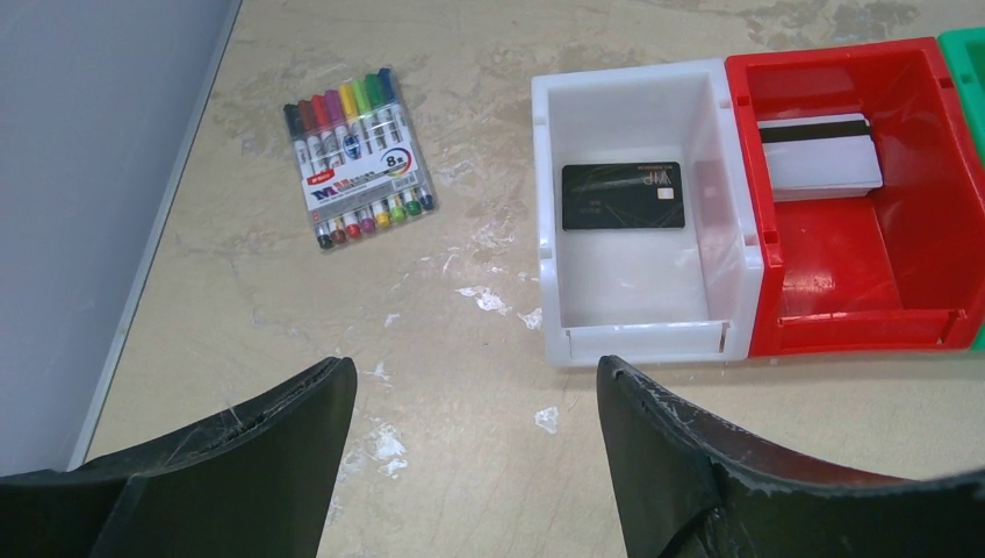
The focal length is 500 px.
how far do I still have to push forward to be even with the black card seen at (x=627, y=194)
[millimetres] approx. 214 millimetres
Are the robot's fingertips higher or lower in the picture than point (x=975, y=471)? higher
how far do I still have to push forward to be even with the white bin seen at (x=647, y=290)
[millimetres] approx. 150 millimetres
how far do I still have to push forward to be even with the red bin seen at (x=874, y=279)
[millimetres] approx. 141 millimetres
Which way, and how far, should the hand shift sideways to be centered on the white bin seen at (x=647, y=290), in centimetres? 11.1 centimetres right
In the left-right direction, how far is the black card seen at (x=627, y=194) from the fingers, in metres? 0.102 metres right
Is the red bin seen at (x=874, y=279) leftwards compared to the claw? no
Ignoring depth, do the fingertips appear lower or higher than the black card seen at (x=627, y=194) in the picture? lower
